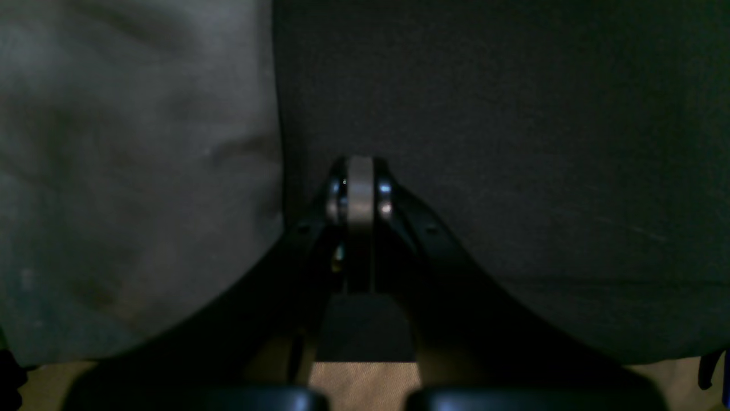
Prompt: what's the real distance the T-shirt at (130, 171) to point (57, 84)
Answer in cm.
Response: Estimated: 5.8 centimeters.

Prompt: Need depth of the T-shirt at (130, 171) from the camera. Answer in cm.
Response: 17.4 centimeters from the camera.

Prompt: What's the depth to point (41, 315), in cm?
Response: It's roughly 17.9 centimeters from the lens.

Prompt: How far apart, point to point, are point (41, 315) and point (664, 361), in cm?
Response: approx 40.0 centimeters

